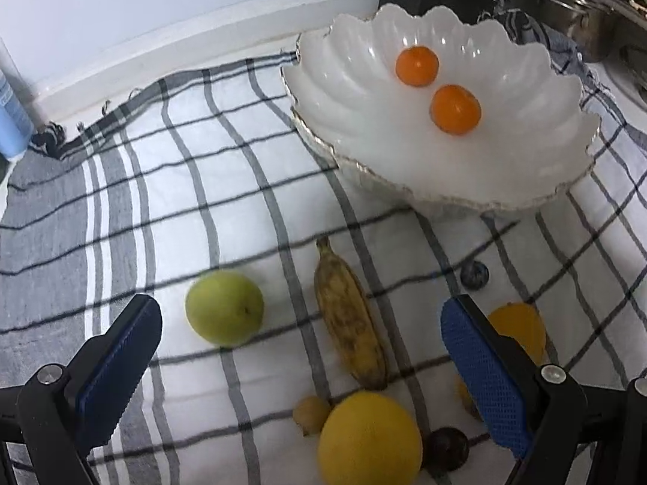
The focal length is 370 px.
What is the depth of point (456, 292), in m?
0.236
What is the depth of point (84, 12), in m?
0.354
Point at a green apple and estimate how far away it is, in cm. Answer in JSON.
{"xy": [223, 304], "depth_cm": 20.4}
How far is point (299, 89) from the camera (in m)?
0.308
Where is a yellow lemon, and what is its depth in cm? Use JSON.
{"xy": [370, 442], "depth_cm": 14.2}
